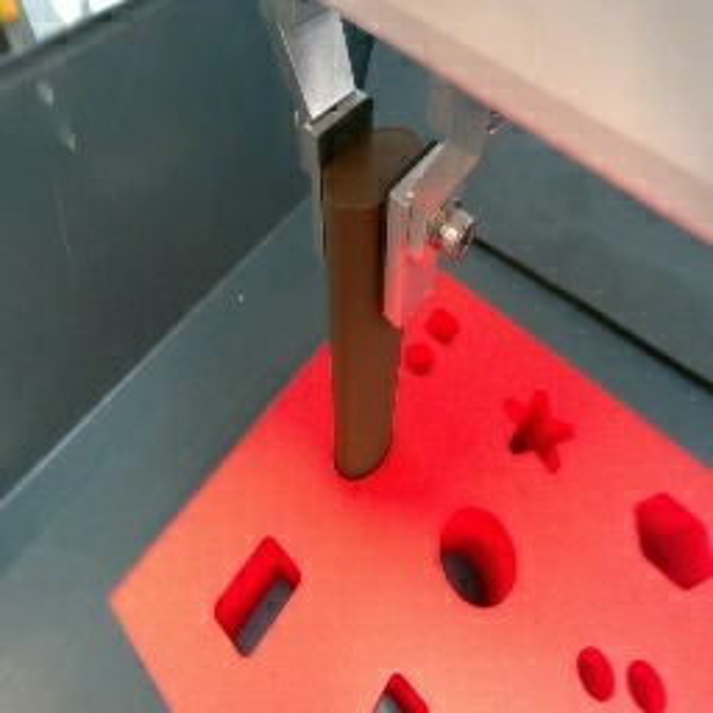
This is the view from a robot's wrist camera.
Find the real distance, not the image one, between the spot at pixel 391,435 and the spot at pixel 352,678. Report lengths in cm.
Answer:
~8.3 cm
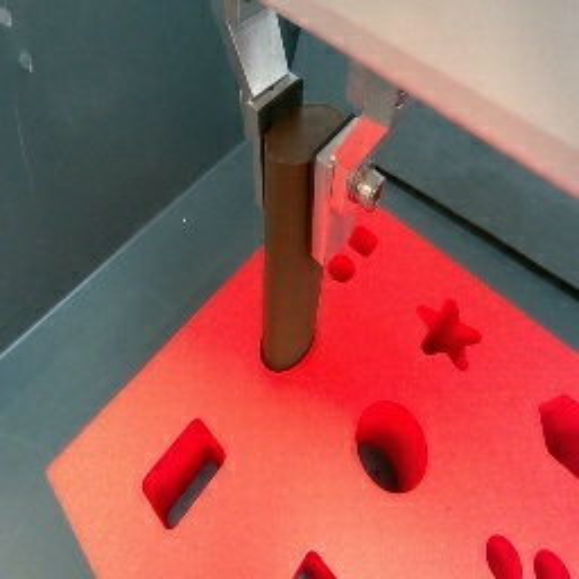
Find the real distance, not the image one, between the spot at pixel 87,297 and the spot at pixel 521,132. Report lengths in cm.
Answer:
~28.7 cm
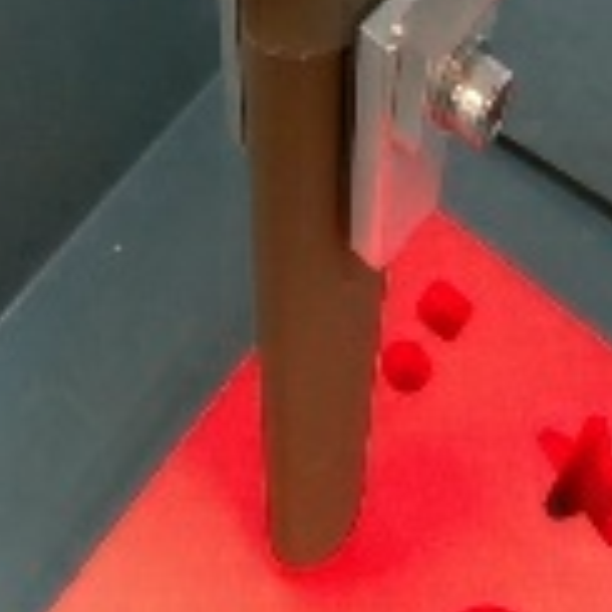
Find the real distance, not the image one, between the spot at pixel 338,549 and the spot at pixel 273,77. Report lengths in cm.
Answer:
~15.8 cm
